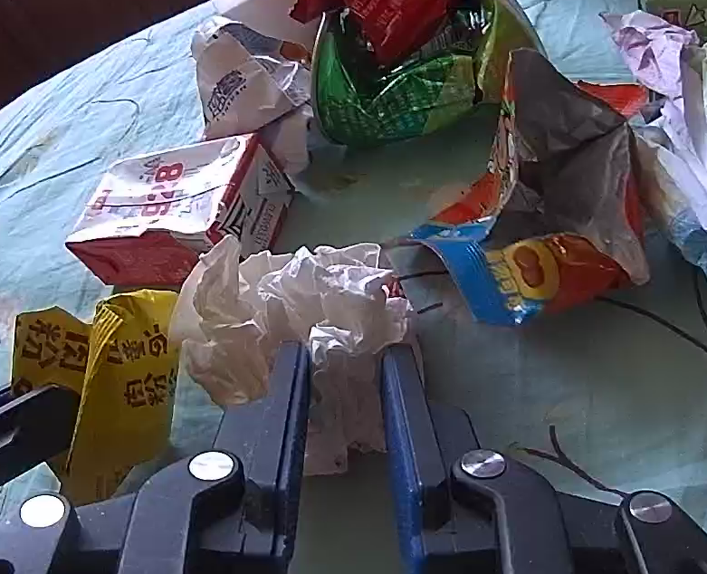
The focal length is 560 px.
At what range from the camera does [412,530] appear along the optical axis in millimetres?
74

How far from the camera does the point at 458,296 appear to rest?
15.5 centimetres

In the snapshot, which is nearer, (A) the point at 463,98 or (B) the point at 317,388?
(B) the point at 317,388

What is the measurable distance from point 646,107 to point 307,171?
135 mm

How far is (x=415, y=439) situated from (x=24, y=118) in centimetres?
49.7

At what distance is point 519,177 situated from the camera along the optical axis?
0.407 feet

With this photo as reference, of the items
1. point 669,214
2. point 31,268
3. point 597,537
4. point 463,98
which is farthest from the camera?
point 31,268

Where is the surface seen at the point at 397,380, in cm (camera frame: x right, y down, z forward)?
(0.8, 1.8, 10.5)

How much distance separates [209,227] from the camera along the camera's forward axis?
0.168 meters

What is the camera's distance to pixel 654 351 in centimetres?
12.0

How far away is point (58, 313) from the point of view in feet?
0.468

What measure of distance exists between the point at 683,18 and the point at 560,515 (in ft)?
0.431

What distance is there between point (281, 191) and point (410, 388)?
4.65 inches

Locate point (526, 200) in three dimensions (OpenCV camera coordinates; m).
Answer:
(0.041, -0.020, 0.125)

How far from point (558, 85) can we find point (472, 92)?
0.166 ft

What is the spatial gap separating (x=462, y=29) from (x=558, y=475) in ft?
0.455

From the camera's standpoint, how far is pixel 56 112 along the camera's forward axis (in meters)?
0.398

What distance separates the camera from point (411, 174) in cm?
18.9

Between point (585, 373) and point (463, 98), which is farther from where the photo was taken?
point (463, 98)

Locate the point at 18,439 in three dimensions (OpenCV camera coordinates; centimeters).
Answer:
(-8.5, 4.2, 12.1)

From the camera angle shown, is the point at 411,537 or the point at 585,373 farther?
the point at 585,373

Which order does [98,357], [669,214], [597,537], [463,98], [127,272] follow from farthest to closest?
[127,272] > [463,98] > [98,357] > [669,214] > [597,537]

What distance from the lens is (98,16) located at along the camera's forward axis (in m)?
1.222
